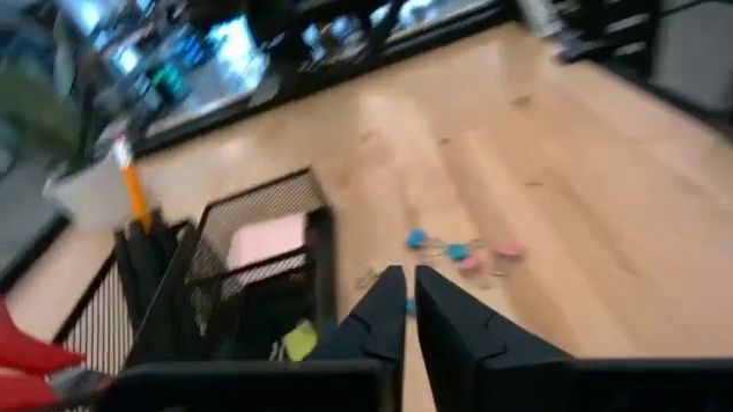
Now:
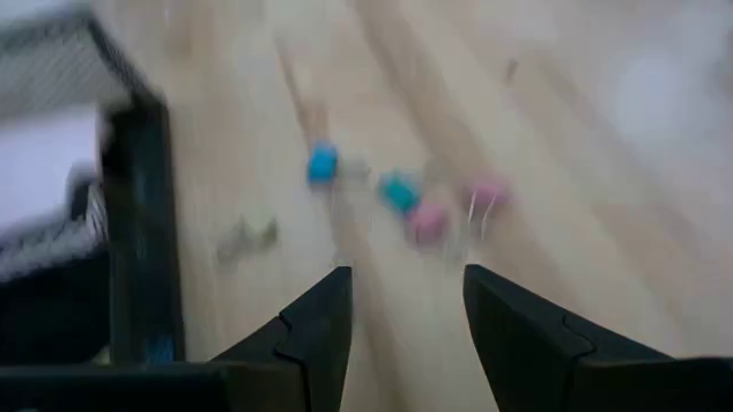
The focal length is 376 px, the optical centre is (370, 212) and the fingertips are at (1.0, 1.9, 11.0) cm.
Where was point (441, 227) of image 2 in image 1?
[477, 270]
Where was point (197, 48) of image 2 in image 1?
[353, 181]
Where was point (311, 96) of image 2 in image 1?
[413, 204]
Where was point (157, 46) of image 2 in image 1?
[333, 181]
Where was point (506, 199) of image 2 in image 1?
[523, 257]
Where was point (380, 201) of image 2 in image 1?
[445, 258]
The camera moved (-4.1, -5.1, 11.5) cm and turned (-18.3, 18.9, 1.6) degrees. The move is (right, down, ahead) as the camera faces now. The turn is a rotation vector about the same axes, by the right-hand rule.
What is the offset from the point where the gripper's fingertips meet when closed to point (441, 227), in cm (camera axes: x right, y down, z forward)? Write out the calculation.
Same point in image 1: (477, 270)
Lens distortion: small
Without the rotation = (477, 270) rotated by (18.3, -18.9, -1.6) degrees = (349, 147)
Shift in x = 349 - 441 = -92 px
Pixels from centre = 349 - 370 = -21 px
Depth = (focal length * move right - pixels from centre * move ahead) / shift = (376 * (-4.1) - (-21) * 11.5) / (-92) = (-1541.6 - (-241.5)) / (-92) = -1300.1 / (-92) = 14.1 cm
Right of the camera = (x - centre x) * depth / focal length = (441 - 370) * 14.1 / 376 = 2.7 cm
Down from the camera = (y - centre y) * depth / focal length = (227 - 212) * 14.1 / 376 = 0.6 cm
Offset = (right, down, depth) - fingertips = (2.7, 0.6, 14.1) - (1.0, 1.9, 11.0) = (1.7, -1.3, 3.1) cm
Between the fingers? no
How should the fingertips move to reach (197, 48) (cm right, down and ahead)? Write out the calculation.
Same point in image 1: (353, 181)
Lens distortion: small, but the point shifts too little to triangulate reliably
Estimated depth ~ 22.9 cm
Right of the camera ~ -10.7 cm
Down from the camera ~ -10.1 cm
Offset = (right, down, depth) - fingertips = (-10.7, -10.1, 22.9) - (1.0, 1.9, 11.0) = (-11.7, -12.0, 11.9) cm
Between the fingers? no
